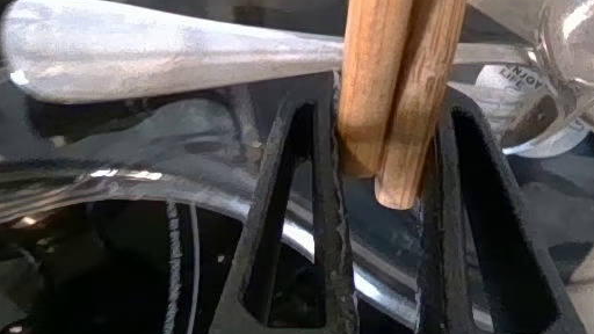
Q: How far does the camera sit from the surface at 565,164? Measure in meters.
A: About 0.193m.
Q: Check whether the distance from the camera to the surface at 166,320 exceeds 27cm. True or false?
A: False.
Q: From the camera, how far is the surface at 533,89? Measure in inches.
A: About 7.4in.
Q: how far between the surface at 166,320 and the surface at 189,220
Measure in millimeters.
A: About 29mm.
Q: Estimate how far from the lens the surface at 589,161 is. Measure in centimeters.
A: About 19.4cm.
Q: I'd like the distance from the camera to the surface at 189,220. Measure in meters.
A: About 0.209m.
